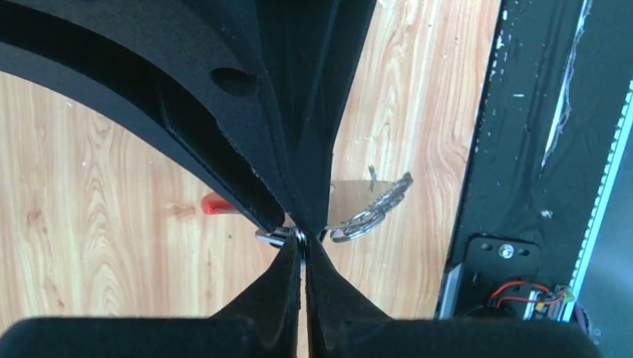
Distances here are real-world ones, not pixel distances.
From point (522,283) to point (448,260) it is 73 millimeters.
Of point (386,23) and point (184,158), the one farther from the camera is point (386,23).
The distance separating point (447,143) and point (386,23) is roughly 125 millimeters.
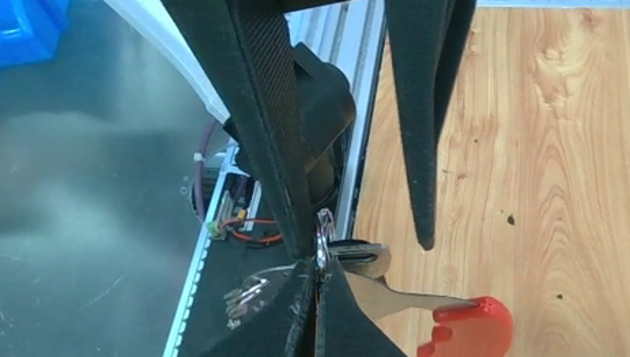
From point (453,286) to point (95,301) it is 300 millimeters.
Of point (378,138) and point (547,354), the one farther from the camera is point (378,138).
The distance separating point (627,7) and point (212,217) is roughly 462 millimeters.
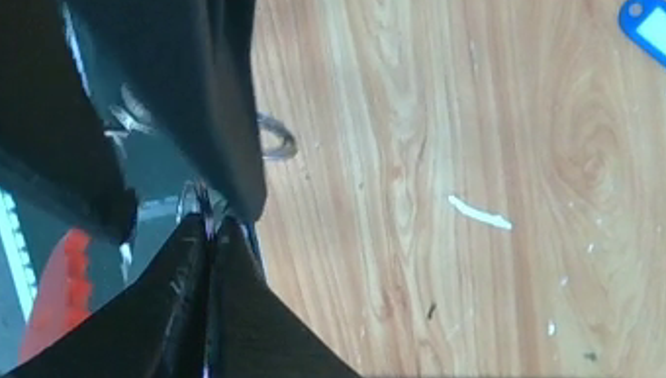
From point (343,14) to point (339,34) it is 9 millimeters.
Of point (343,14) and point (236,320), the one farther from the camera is point (343,14).
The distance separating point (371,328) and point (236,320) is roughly 355 millimeters.
